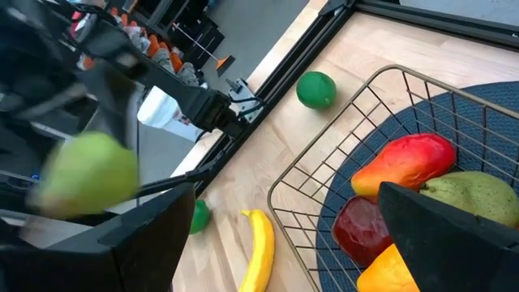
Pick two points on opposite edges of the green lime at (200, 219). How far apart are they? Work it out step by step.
Real span ≈ 6.5 cm
Endpoints: (198, 231), (204, 202)
Span in the image = √((204 − 198)² + (231 − 202)²) = 30 px
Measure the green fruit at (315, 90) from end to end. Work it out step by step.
Real span ≈ 7.1 cm
Endpoints: (296, 90), (336, 90)
Span in the image = 336 − 296 = 40 px
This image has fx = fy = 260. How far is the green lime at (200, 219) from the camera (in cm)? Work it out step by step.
Depth = focal length × real span ÷ span in the image = 260 × 6.5 ÷ 30 = 56.3 cm
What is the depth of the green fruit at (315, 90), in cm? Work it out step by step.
Depth = focal length × real span ÷ span in the image = 260 × 7.1 ÷ 40 = 46.1 cm
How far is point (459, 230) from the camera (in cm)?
6.7
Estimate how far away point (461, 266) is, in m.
0.07
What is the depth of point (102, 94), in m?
0.24
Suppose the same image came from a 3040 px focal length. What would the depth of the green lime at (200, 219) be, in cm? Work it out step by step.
Depth = focal length × real span ÷ span in the image = 3040 × 6.5 ÷ 30 = 658.7 cm
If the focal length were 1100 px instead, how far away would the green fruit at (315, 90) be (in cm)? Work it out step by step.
Depth = focal length × real span ÷ span in the image = 1100 × 7.1 ÷ 40 = 195.2 cm
